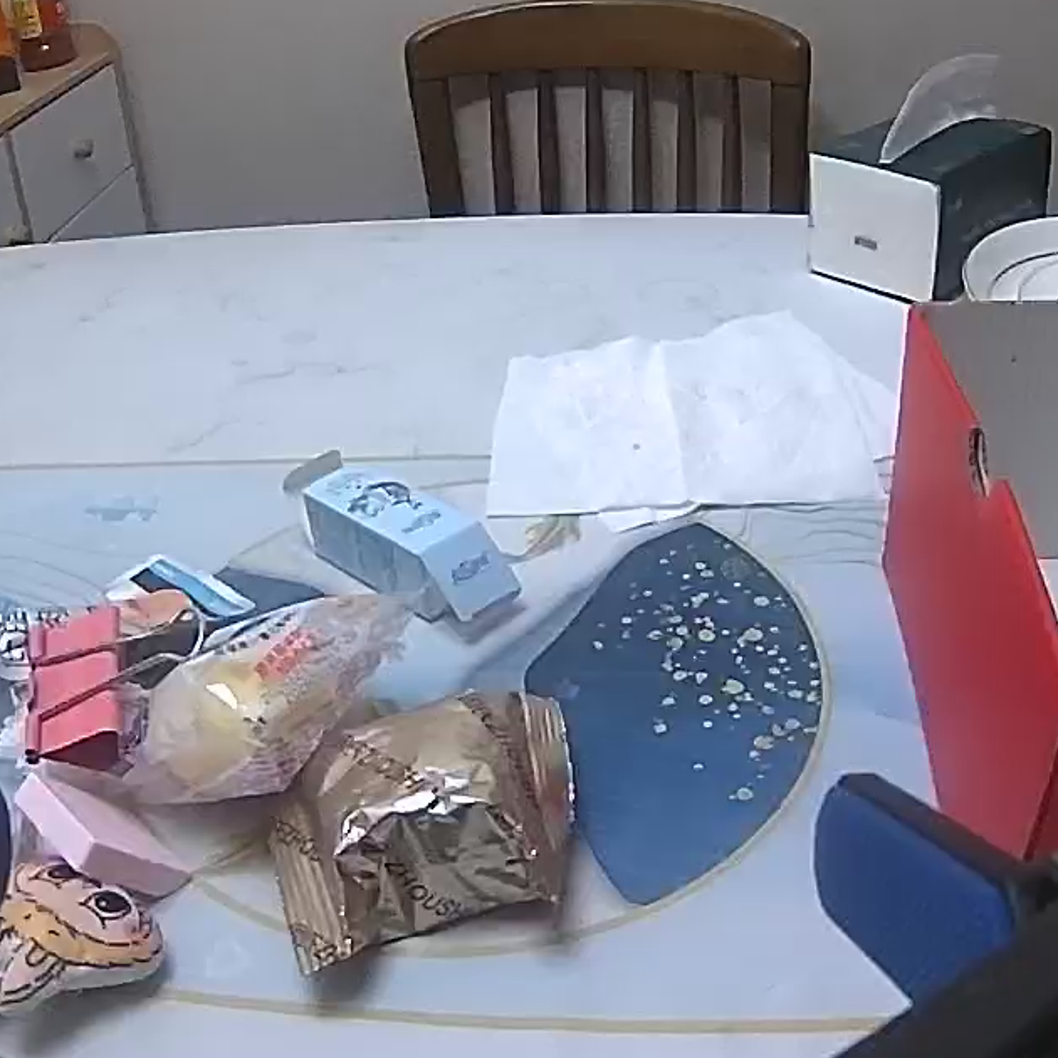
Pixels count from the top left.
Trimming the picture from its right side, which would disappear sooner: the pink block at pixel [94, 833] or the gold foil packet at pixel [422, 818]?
the gold foil packet

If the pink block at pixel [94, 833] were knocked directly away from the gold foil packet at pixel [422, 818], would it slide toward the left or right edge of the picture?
left

